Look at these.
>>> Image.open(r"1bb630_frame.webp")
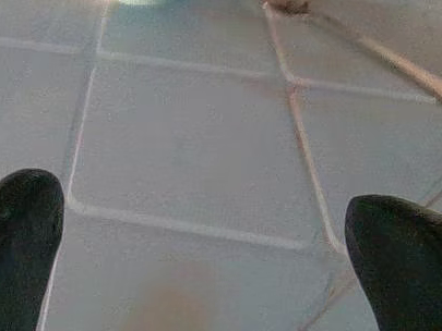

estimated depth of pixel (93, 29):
26.7 centimetres.
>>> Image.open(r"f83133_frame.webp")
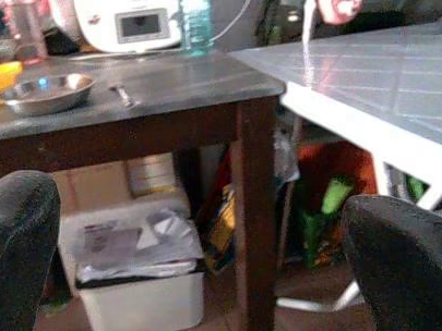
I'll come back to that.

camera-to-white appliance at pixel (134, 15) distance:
100.3 centimetres.
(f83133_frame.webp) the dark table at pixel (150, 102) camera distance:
66.4 centimetres.
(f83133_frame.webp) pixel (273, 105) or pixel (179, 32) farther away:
Pixel (179, 32).
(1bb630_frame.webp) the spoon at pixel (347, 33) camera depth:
28.9 centimetres.
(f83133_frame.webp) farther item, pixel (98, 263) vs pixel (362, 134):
Pixel (98, 263).
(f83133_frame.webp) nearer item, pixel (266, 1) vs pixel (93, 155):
Pixel (93, 155).
